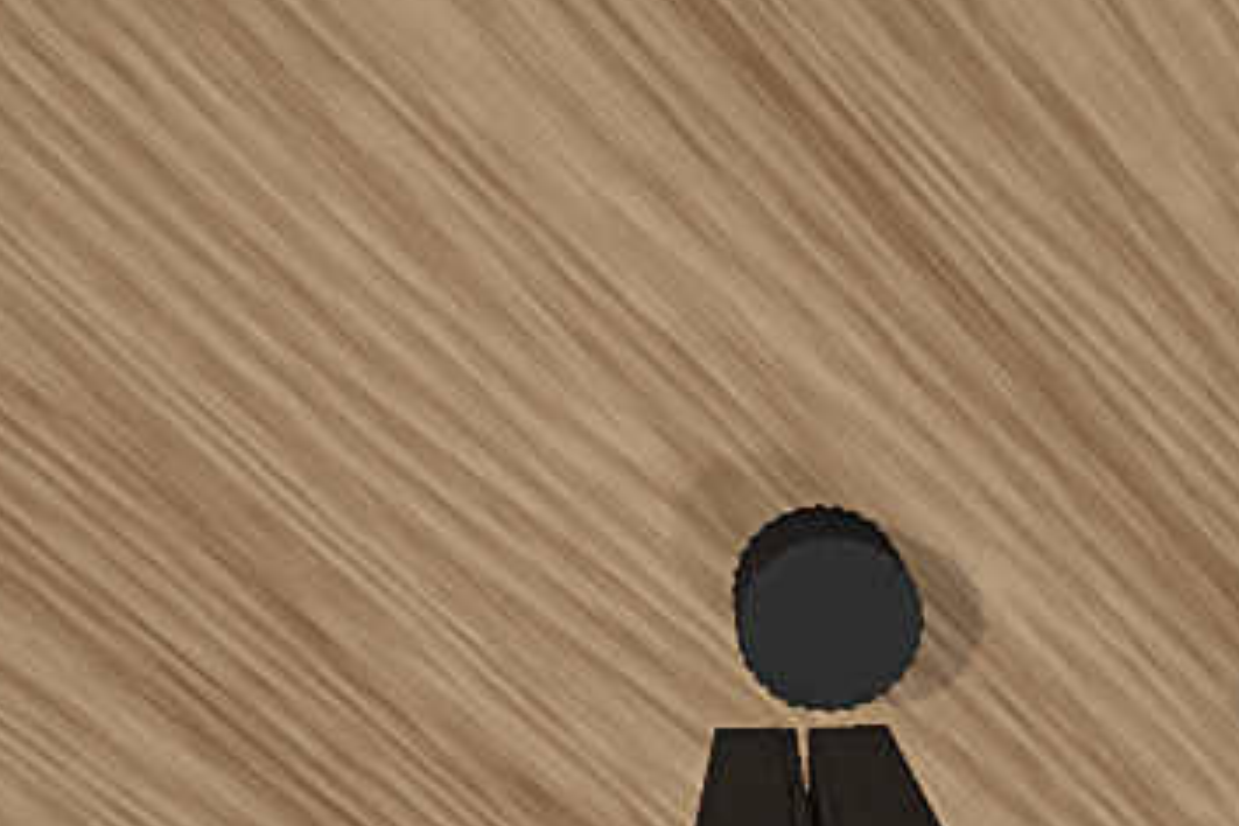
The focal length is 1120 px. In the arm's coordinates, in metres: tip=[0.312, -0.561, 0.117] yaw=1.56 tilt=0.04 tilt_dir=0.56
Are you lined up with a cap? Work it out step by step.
Cap: pixel (824, 610)
Spot straight below the gripper: (741, 440)
Offset right in the image ≈ 0.016 m
Offset up in the image ≈ -0.034 m
Image right, in the arm's axes = (cos(yaw), sin(yaw)) = (cos(1.56), sin(1.56)) = (0.011, 1.000)
Image up, in the arm's axes = (-sin(yaw), cos(yaw)) = (-1.000, 0.011)
Move = offset right * image right + offset up * image up = 0.016 * (0.011, 1.000) + (-0.034) * (-1.000, 0.011) = (0.034, 0.016) m
New position = tip + move = (0.312, -0.561) + (0.034, 0.016) = (0.346, -0.545) m
Length of the move = sqrt(0.034^2 + 0.016^2) = 0.038 m
Lined up (within 0.02 m)? 0.038 >= 0.02, so no
